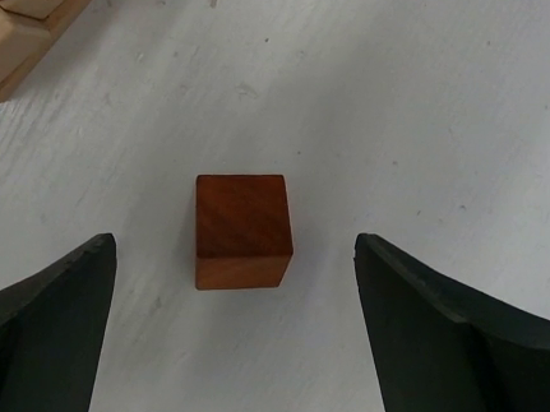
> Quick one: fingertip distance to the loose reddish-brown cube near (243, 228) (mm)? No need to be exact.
2 millimetres
